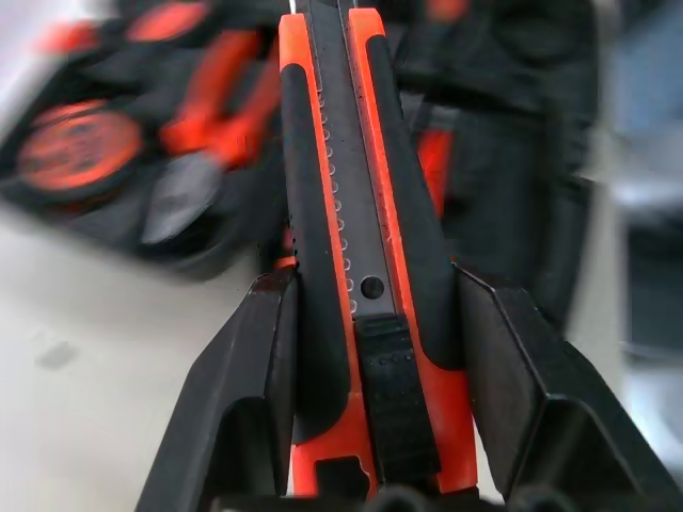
<question>Along the viewing direction, how far away is point (315, 354) in cm?</question>
<answer>8.4</answer>
<question>distance camera point (559, 267)
(in cm)</question>
<answer>18.8</answer>
<question>Depth reading at point (491, 166) in cm?</question>
<answer>21.1</answer>
